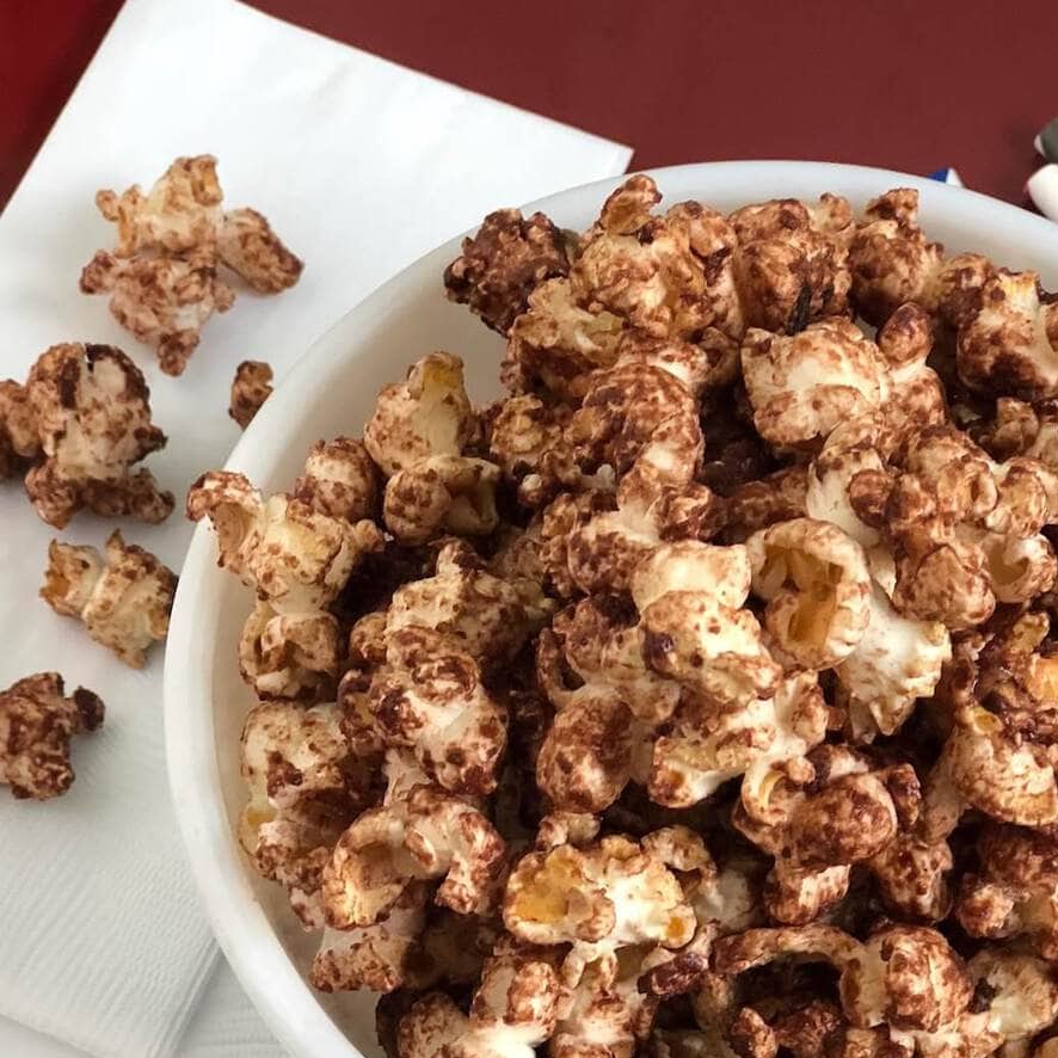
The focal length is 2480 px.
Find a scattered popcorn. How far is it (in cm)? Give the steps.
Location: (182, 258)
Edges: (110, 309), (251, 208)
Size in pixels = √((251 − 110)² + (309 − 208)²) = 173 px
Physical size ≈ 2.6 cm
Depth = focal length × physical size / size in pixels = 2480 × 2.6 / 173 = 37.3 cm
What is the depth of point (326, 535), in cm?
30.4
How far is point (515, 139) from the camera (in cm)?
39.2
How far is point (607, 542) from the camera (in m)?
0.277
